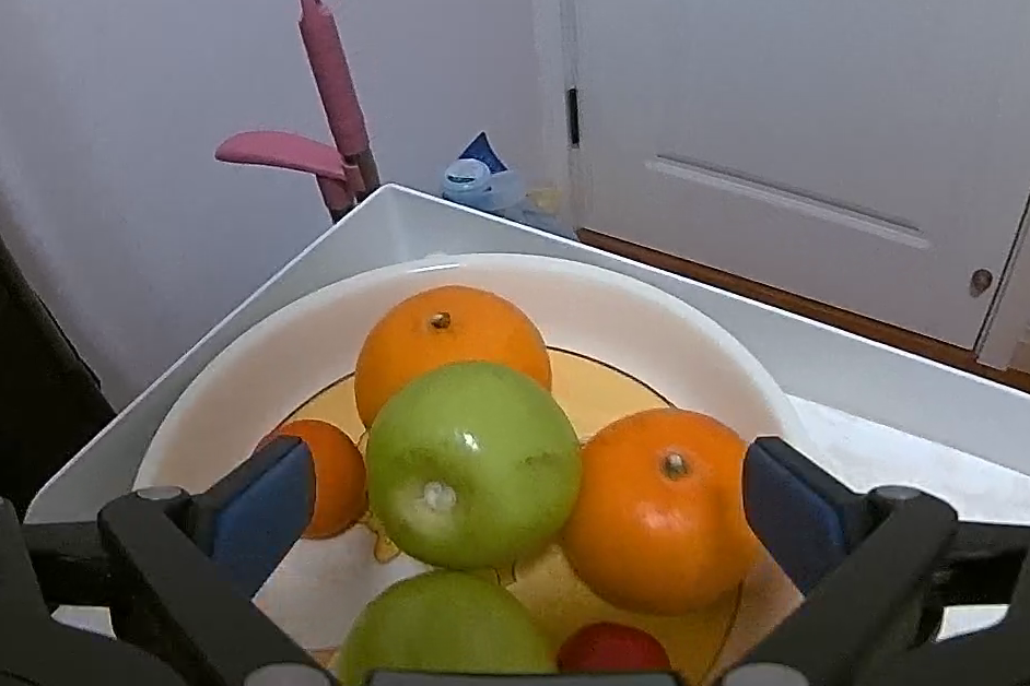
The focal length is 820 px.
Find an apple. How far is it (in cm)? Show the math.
Position in the image: (471, 450)
Edge pixels: (367, 473), (581, 457)
Apparent size = sqrt((581 - 367)^2 + (473 - 457)^2) = 215 px
Actual size: about 5.2 cm
Distance from the camera = focal length * actual size / apparent size = 820 * 5.2 / 215 = 19.8 cm
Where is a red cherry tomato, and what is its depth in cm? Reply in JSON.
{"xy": [599, 647], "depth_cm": 18.6}
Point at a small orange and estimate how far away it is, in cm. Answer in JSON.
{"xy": [660, 539], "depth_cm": 19.8}
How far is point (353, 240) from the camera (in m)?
0.32
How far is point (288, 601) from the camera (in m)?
0.23
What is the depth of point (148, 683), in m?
0.05
